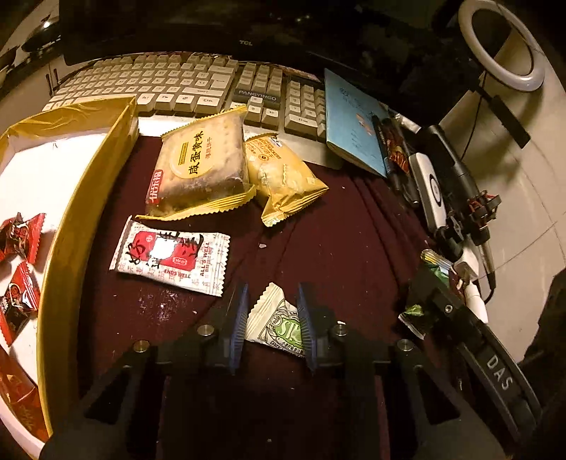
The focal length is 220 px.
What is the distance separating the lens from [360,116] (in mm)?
236

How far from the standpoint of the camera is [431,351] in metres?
0.136

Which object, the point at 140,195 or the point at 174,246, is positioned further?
the point at 140,195

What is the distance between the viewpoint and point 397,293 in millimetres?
158

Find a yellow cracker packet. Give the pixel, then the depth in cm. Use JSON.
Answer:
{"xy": [279, 173], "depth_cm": 15.4}

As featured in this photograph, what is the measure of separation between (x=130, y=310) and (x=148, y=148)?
0.475 feet

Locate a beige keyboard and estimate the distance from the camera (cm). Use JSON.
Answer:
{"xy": [177, 81], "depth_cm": 19.1}

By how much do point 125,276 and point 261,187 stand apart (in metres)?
0.109

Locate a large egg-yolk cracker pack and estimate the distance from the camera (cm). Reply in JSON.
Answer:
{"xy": [202, 166], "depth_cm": 13.1}

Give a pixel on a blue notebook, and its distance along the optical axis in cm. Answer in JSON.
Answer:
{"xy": [354, 127], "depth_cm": 21.5}

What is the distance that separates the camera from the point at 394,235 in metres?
0.185

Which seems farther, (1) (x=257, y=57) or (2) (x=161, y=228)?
(1) (x=257, y=57)

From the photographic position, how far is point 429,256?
131mm

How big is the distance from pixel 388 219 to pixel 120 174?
0.249 m

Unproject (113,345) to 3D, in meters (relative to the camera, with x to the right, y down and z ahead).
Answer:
(-0.093, 0.066, 0.089)

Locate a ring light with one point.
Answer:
(502, 42)

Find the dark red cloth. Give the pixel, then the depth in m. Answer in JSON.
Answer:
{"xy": [336, 230], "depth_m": 0.175}

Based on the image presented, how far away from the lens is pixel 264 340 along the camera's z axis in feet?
0.375

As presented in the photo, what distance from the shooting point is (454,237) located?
16.0 cm

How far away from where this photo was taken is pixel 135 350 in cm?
6.1

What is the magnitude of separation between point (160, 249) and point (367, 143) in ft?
0.761

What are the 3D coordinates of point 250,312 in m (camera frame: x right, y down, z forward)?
(-0.013, 0.047, 0.122)
